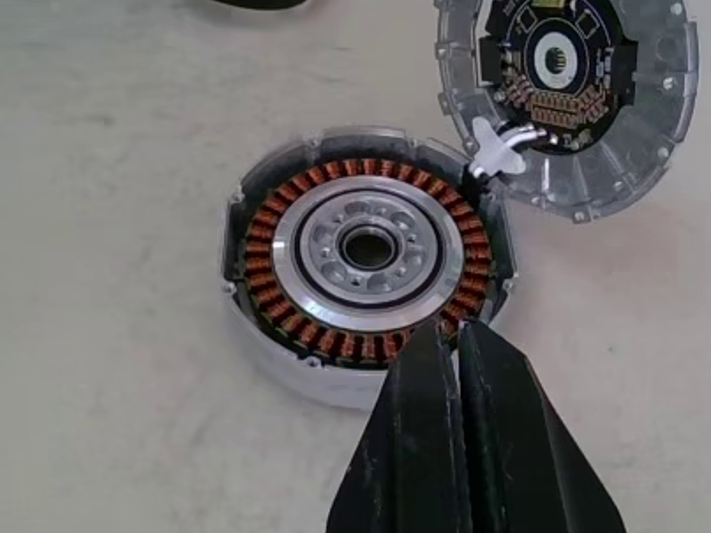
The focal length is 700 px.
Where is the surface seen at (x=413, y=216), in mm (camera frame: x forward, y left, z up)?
(216, -18, 16)

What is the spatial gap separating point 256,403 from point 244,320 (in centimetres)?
3.2

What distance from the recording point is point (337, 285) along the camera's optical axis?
0.666ft

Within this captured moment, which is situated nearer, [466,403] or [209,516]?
[466,403]

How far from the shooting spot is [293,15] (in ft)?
1.065

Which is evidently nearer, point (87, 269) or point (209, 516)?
point (209, 516)

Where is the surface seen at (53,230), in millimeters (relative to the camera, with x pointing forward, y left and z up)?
(242, 103, 13)

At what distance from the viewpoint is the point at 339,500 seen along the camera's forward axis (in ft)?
0.239

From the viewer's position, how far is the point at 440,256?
21.1cm

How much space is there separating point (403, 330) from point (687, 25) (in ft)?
0.343

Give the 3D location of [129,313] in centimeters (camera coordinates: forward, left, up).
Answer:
(22.5, 7.1, -1.5)

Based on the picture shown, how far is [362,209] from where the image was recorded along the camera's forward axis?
21.9cm

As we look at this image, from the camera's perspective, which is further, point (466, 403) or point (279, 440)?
point (279, 440)

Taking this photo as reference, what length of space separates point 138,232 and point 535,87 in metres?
0.139

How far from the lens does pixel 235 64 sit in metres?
0.299

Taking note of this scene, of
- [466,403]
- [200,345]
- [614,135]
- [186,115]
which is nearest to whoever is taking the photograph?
[466,403]

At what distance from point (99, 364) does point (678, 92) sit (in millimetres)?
177

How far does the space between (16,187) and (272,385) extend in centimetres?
12.4

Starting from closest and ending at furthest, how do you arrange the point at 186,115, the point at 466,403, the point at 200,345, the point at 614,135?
the point at 466,403 → the point at 614,135 → the point at 200,345 → the point at 186,115

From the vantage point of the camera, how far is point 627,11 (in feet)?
0.541

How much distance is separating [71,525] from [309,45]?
0.214m

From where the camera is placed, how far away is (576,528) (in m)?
0.065

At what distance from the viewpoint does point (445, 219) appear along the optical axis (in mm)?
218
